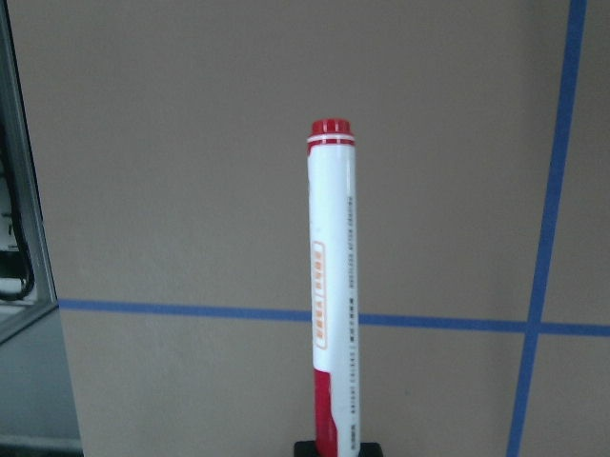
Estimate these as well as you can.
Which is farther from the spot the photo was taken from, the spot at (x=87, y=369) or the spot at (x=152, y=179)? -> spot at (x=87, y=369)
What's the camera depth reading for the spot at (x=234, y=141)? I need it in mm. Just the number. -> 333
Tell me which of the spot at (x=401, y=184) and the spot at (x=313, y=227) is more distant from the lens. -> spot at (x=401, y=184)
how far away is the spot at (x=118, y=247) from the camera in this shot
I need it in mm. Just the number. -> 369
